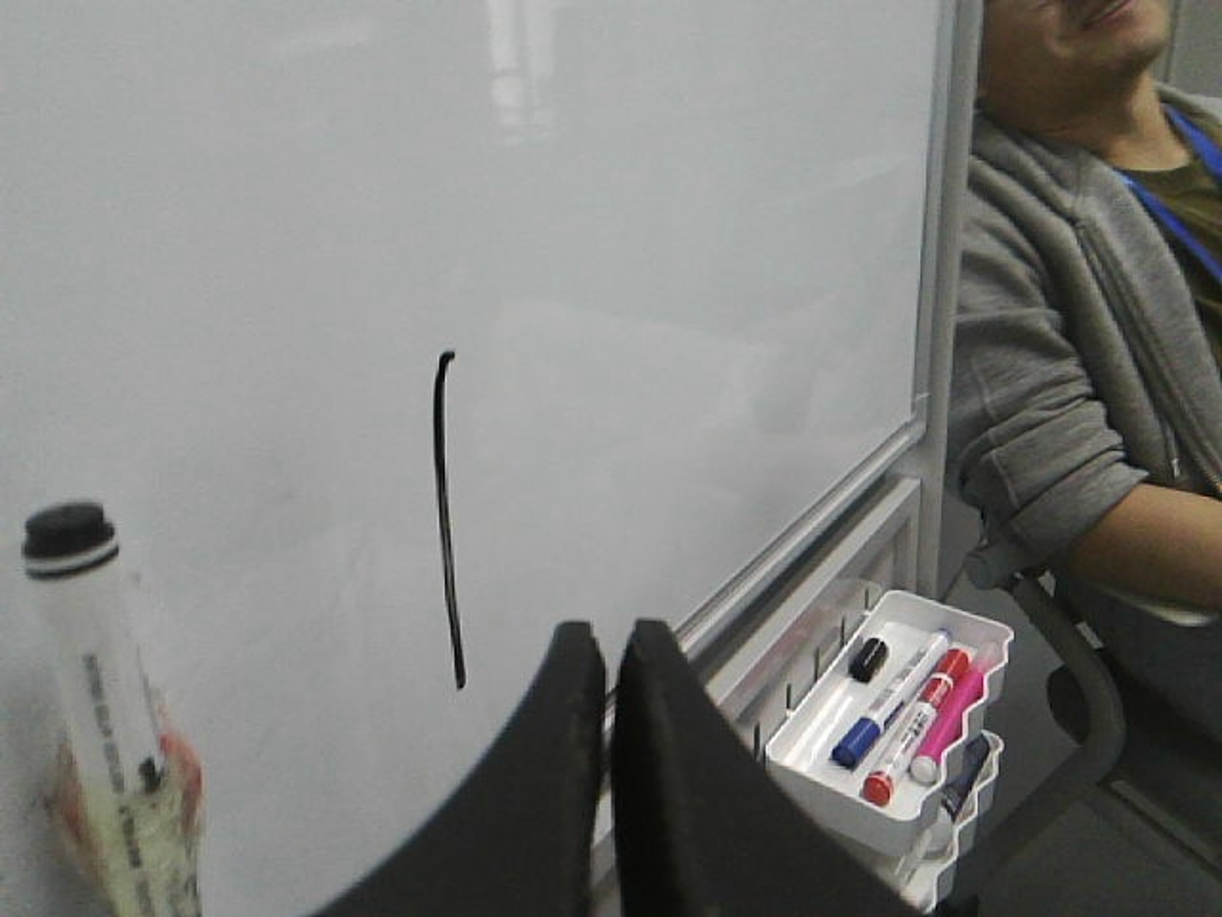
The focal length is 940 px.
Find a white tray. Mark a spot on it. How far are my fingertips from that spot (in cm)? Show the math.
Where the fingertips would meet: at (609, 688), depth ≈ 11.6 cm
White tray: at (825, 788), depth ≈ 49.6 cm
Forward = object depth - fingertip depth = 49.6 - 11.6 = 38.0 cm
Right of the fingertips ≈ 11.2 cm
Down from the fingertips ≈ 15.9 cm
Total distance = √(forward² + right² + down²) = √(38.0² + 11.2² + 15.9²) = 42.7 cm
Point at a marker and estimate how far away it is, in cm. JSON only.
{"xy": [892, 698], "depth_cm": 57.3}
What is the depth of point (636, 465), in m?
0.36
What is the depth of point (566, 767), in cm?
8.0
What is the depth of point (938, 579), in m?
0.71
